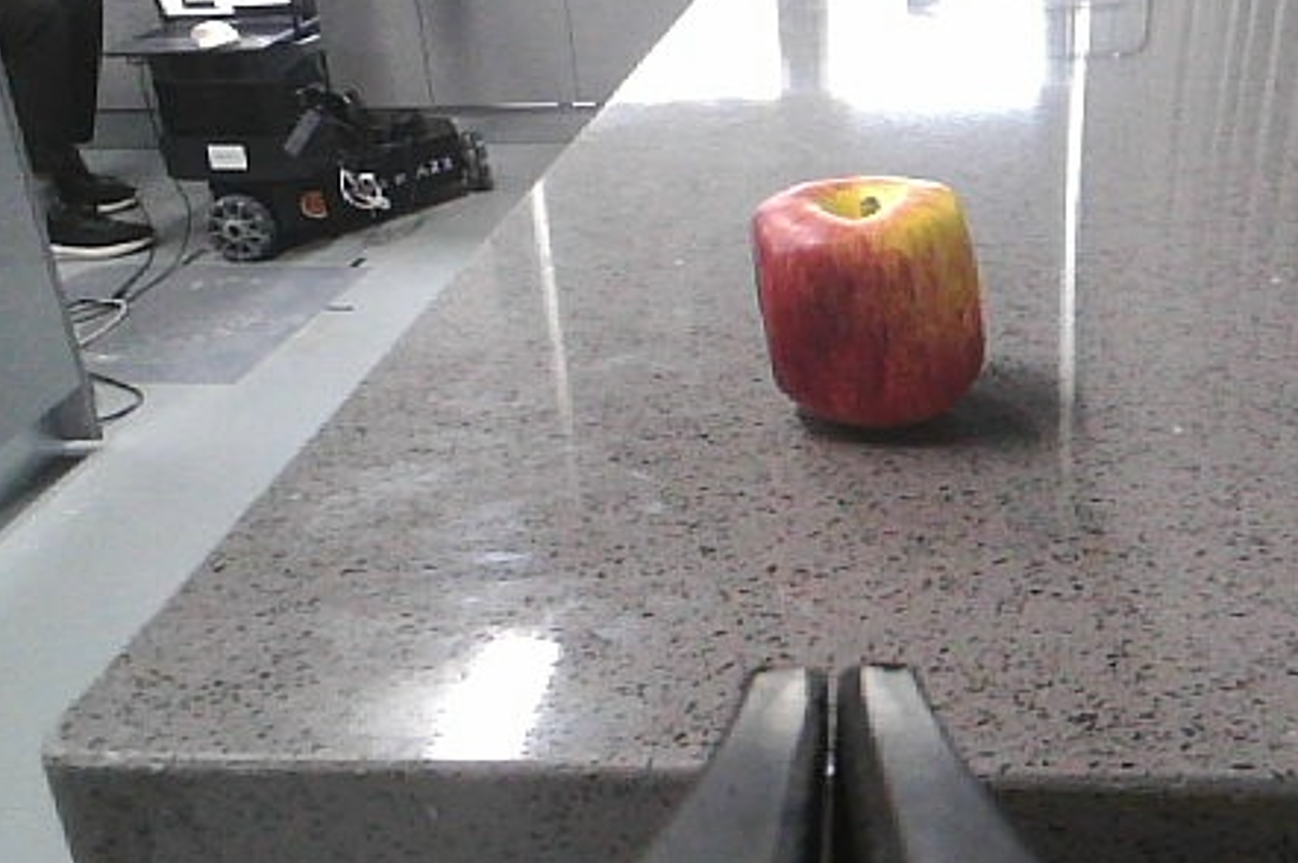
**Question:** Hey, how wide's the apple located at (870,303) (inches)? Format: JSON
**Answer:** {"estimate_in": 2.4}

